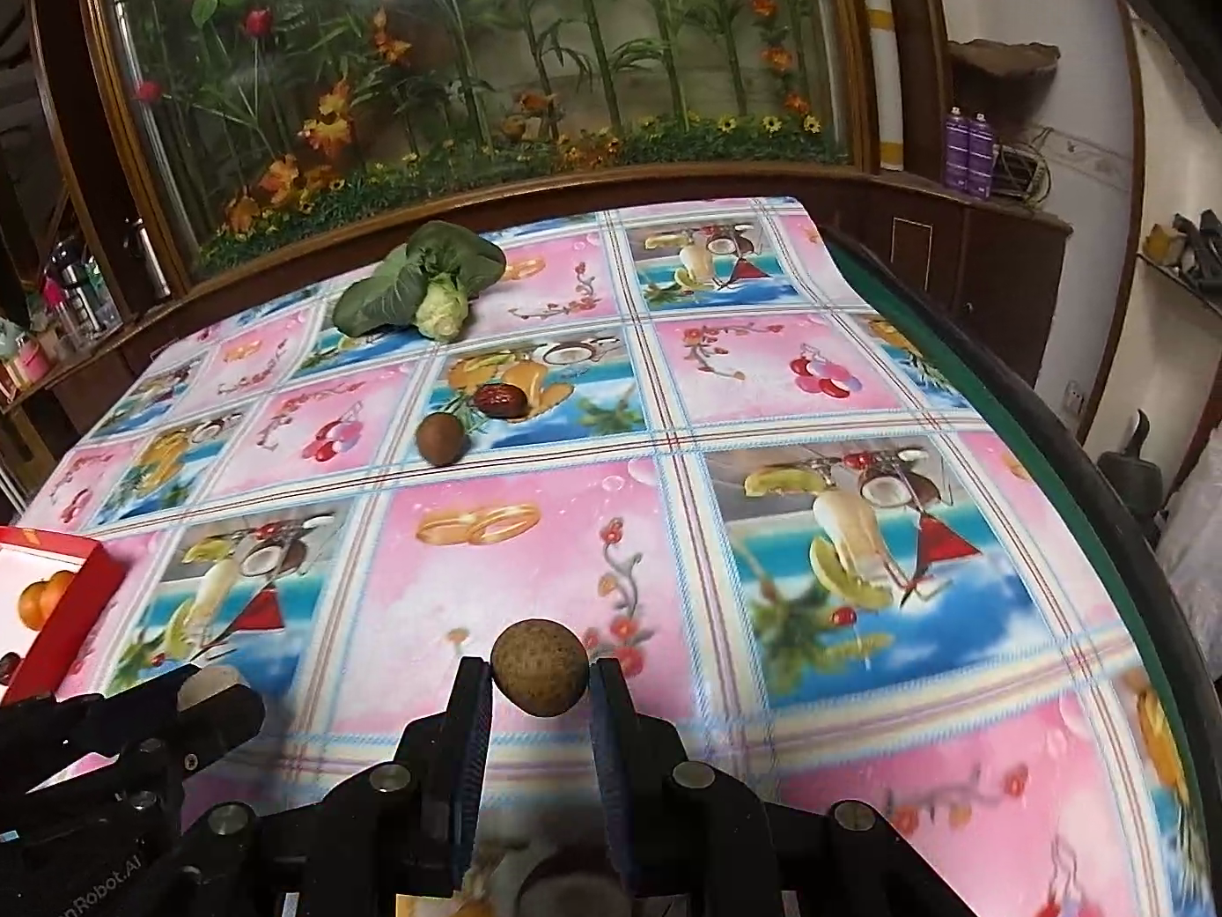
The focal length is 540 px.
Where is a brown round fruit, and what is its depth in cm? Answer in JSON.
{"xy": [540, 668], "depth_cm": 11.5}
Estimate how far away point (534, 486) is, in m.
0.24
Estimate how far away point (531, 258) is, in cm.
43.3
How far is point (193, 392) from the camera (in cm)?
45.6
